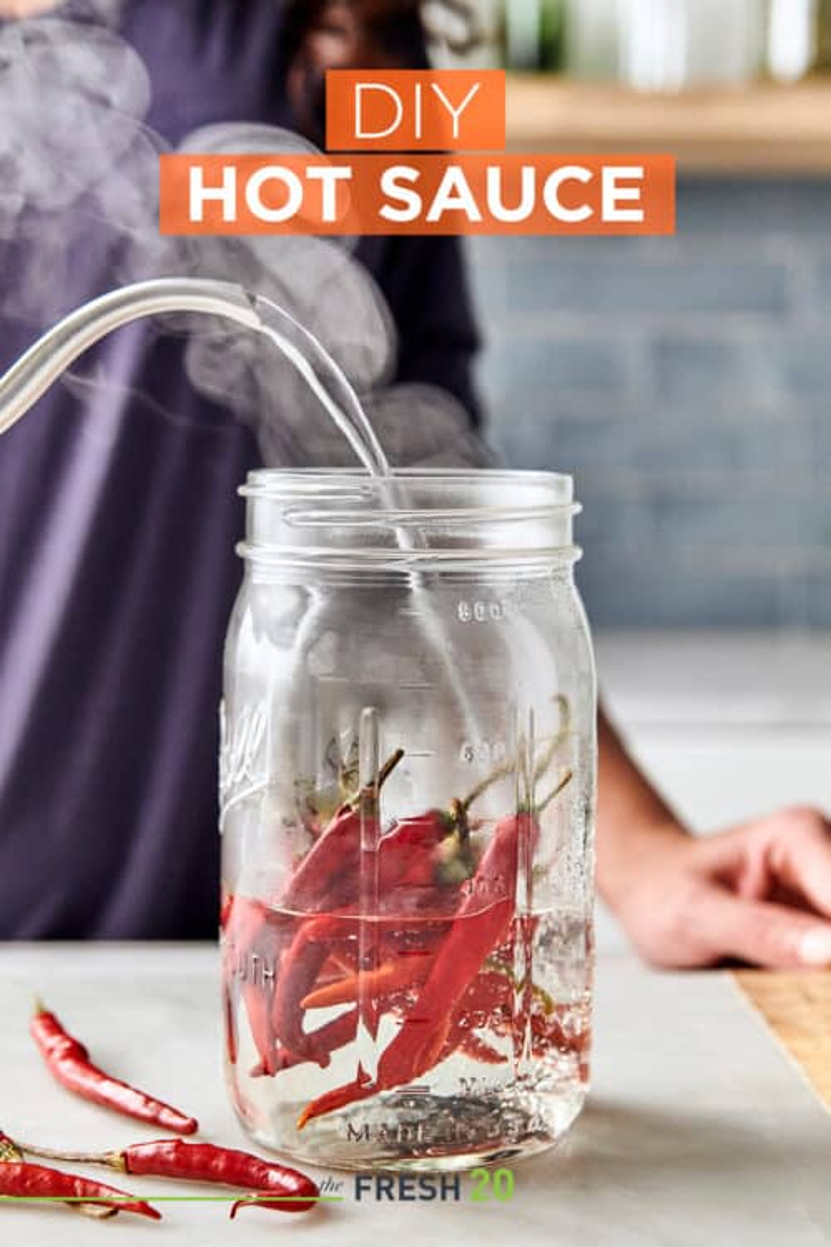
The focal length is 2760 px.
To grasp the glass jar at (406, 820), what opening width is needed? A rough figure will do. Tell me briefly. 4 inches, roughly.
From end to end, how long is the jar rim? A rough figure will do. Answer in a sentence. I make the jar rim about 3 inches.
Is the chili pepper on countertop at (203, 1169) bigger than the glass jar at (406, 820), or the other way around? Tell me briefly. The glass jar.
